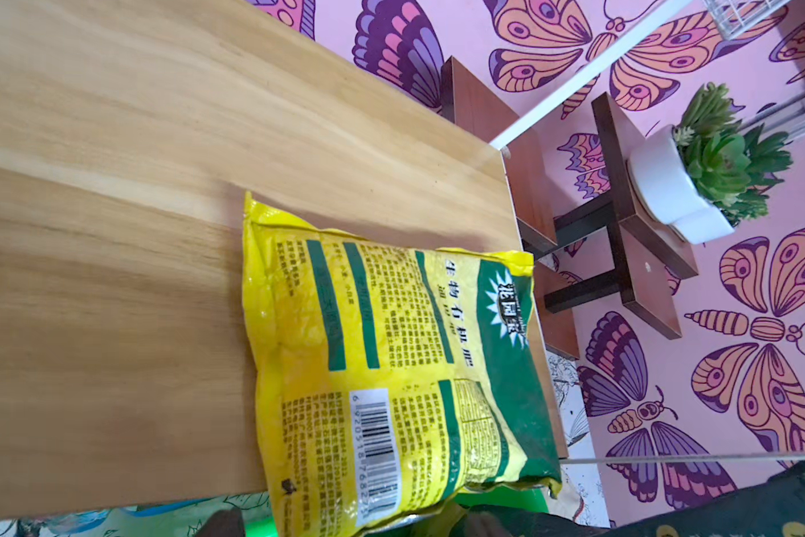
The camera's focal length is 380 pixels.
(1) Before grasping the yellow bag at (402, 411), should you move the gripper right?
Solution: Yes
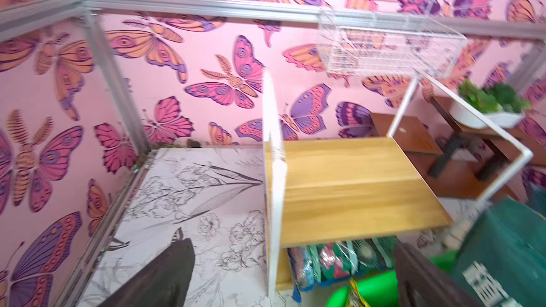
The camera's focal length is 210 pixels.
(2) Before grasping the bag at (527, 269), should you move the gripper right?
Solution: Yes
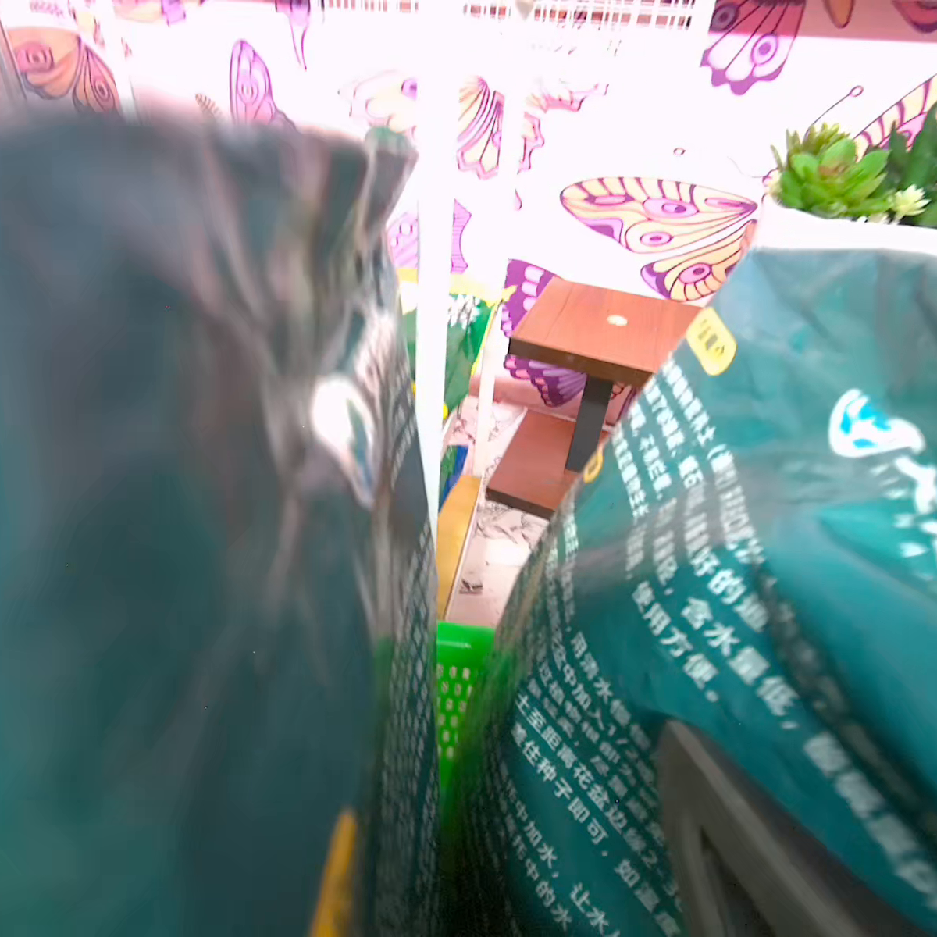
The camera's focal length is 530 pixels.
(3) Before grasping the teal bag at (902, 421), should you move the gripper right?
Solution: Yes
